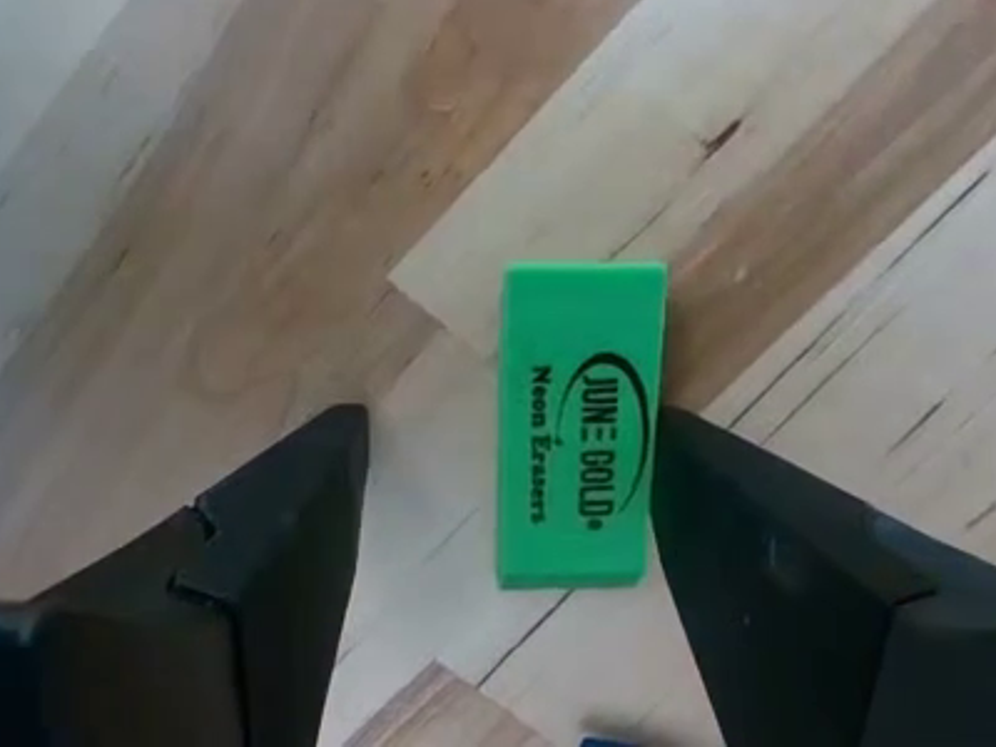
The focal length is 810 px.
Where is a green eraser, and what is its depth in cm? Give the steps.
Pixel: (583, 310)
Endpoints: (502, 421), (654, 427)
Span in the image = sqrt((654 - 502)^2 + (427 - 421)^2) = 152 px
Physical span ≈ 1.9 cm
Distance = focal length * physical span / span in the image = 810 * 1.9 / 152 = 10.1 cm
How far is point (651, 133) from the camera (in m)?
0.093
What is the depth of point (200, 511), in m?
0.073
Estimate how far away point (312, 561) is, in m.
0.077
